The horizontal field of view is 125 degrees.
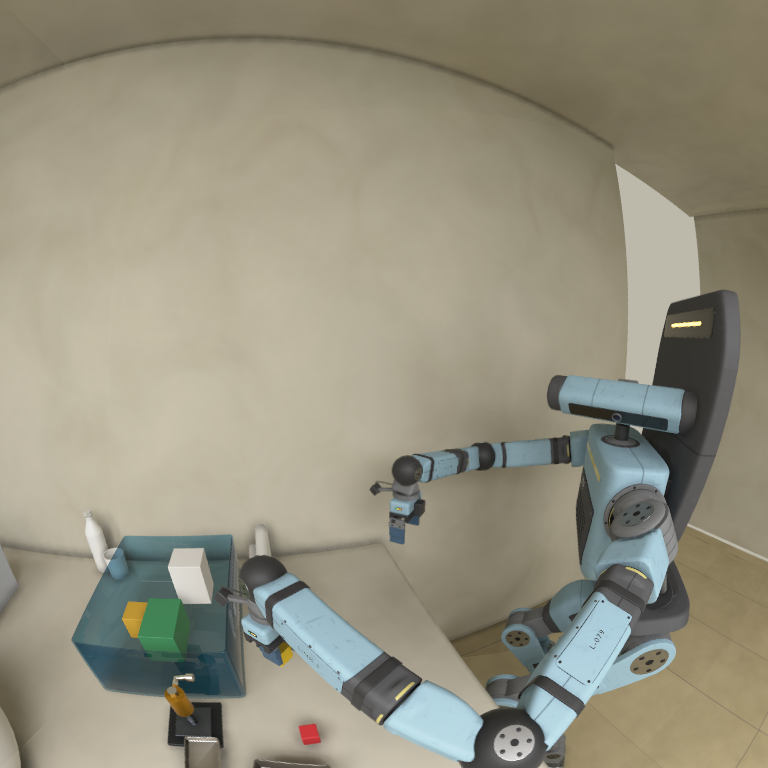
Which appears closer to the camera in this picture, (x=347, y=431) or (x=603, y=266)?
(x=347, y=431)

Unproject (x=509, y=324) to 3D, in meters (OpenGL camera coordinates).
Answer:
(0.483, 0.229, -1.288)

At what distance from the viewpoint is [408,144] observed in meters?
1.057

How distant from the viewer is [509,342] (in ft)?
4.262

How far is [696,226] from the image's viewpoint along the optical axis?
1.953 meters

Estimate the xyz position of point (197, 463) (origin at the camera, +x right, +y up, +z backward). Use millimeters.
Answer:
(-587, -250, -986)

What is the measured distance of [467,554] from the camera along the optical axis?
139.2 cm

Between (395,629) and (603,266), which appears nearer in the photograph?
(395,629)

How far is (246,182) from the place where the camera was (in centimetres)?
91.3

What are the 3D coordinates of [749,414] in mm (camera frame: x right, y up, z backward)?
(2829, -236, -1671)

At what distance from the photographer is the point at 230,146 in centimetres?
87.1

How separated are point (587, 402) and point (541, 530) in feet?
3.749

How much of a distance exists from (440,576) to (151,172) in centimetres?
187.6

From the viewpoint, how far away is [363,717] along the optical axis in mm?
501

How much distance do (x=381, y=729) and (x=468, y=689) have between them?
21.8cm

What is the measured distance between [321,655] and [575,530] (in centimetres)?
181.3

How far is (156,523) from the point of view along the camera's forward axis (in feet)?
3.136

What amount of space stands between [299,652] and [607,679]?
0.824 meters

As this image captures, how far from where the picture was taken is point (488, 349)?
50.01 inches

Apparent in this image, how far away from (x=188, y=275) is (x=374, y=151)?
0.732m

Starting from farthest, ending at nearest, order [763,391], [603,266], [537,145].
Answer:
[763,391]
[603,266]
[537,145]

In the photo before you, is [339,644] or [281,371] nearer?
[339,644]

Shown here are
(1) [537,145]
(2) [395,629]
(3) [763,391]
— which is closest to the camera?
(2) [395,629]
